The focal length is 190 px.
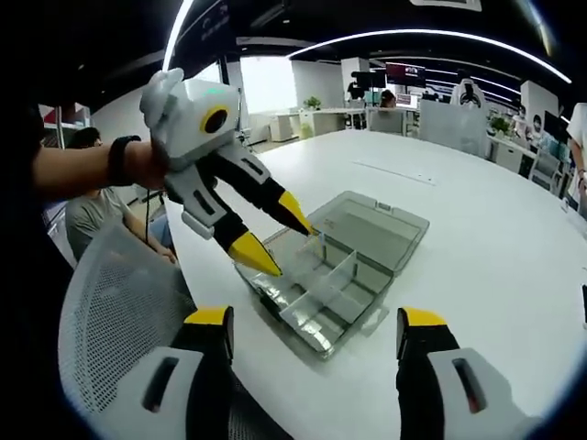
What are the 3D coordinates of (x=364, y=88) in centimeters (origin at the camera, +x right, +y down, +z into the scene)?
(121.6, -289.4, 329.5)

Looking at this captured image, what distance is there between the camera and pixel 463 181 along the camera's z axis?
1.497 feet

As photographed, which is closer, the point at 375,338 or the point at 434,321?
the point at 434,321

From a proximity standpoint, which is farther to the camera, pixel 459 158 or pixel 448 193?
pixel 459 158

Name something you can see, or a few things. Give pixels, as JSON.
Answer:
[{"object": "clear plastic compartment box", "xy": [339, 275]}]

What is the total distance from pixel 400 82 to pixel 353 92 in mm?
2045

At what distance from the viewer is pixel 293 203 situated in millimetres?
192

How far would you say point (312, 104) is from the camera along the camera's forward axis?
13.045 feet

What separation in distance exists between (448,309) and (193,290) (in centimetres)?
36.3

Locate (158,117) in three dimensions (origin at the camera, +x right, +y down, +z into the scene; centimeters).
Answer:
(-11.0, -7.7, 9.3)

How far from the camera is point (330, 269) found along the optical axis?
265 millimetres

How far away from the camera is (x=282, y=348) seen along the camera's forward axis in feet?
0.58

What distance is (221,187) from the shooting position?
1.905 feet

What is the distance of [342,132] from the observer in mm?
1146

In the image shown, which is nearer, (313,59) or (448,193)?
(448,193)

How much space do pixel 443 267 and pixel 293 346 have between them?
0.769 ft

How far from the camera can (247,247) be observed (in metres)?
0.15

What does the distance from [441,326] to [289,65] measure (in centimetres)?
605.8
